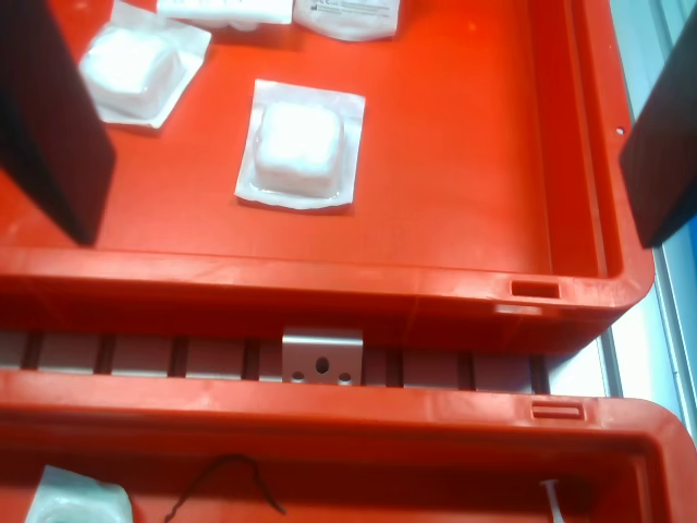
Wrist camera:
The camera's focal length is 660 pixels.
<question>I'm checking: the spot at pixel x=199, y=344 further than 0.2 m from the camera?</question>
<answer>yep</answer>
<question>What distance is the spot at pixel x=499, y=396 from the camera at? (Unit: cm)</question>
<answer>Roughly 28.2 cm from the viewpoint.</answer>
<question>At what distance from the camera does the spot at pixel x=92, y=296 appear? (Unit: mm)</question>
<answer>Somewhere near 321 mm.</answer>
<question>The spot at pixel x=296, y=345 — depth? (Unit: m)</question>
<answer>It's roughly 0.330 m from the lens.</answer>
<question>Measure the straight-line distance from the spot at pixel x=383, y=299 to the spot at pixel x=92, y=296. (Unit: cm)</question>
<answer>That's roughly 14.0 cm.</answer>
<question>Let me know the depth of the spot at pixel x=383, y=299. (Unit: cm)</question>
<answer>Approximately 30.9 cm.</answer>
